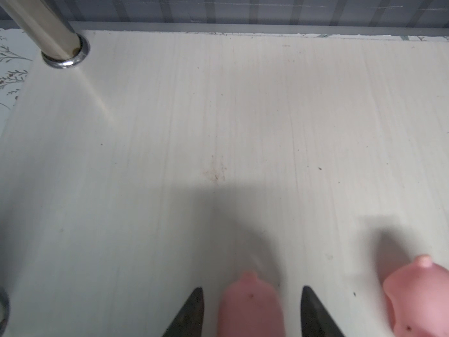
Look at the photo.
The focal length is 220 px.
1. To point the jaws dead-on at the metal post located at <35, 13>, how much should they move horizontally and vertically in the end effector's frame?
left: 12.3 centimetres; up: 11.0 centimetres
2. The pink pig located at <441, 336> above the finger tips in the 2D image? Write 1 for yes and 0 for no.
0
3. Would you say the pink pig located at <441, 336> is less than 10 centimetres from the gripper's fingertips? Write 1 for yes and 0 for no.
1
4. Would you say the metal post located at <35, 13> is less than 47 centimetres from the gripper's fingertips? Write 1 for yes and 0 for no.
1
